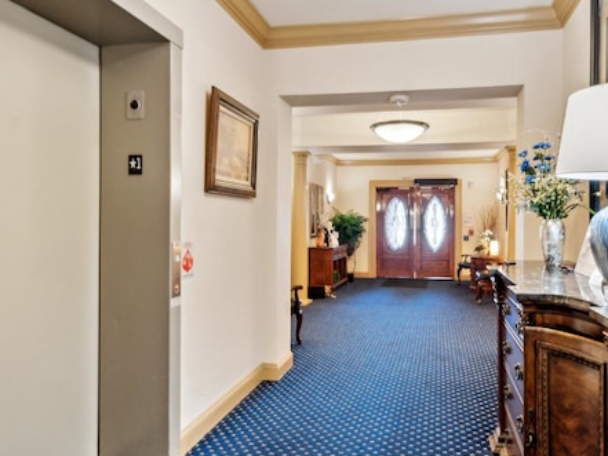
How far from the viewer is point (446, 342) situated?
4.82 meters

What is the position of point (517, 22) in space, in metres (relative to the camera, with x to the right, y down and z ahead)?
(1.54, -1.48, 3.12)

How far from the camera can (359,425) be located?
2.94 m

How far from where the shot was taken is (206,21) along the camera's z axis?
2.80 meters

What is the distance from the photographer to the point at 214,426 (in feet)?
9.76

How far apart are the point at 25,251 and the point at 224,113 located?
4.53 feet

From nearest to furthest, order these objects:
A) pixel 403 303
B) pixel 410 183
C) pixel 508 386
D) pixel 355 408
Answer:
1. pixel 508 386
2. pixel 355 408
3. pixel 403 303
4. pixel 410 183

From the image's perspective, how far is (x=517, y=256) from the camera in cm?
326

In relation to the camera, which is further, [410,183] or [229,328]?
[410,183]

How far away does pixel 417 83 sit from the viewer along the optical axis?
11.0 ft

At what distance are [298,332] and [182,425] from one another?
90.2 inches

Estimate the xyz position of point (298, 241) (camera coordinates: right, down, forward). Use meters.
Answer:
(-0.07, 0.21, 7.41)

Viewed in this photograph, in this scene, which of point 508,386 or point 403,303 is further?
point 403,303

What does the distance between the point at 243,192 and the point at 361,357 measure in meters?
2.08

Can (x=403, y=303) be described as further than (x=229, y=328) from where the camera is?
Yes

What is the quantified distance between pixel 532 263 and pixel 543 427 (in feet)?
4.35

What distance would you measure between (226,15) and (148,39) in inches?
34.9

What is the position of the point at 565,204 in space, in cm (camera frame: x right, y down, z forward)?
(141, -13, 236)

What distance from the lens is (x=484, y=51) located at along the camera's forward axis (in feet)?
10.6

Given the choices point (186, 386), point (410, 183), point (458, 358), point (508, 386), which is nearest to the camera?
point (508, 386)

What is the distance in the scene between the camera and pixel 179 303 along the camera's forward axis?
2.51m

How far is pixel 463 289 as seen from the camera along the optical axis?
27.8ft

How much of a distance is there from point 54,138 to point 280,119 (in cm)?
189
